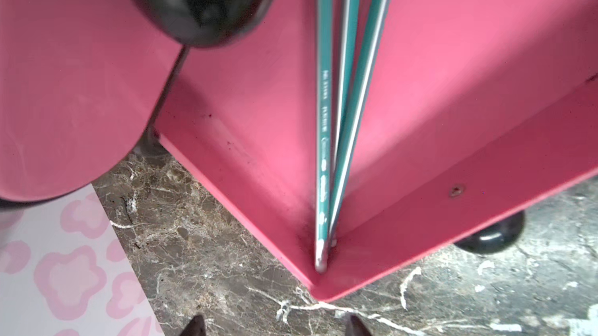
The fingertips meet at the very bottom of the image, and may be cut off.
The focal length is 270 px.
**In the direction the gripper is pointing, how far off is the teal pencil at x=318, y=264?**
5.5 centimeters.

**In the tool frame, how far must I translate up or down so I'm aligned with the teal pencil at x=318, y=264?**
2.3 centimeters down.

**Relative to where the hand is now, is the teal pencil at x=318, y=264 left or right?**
Right.

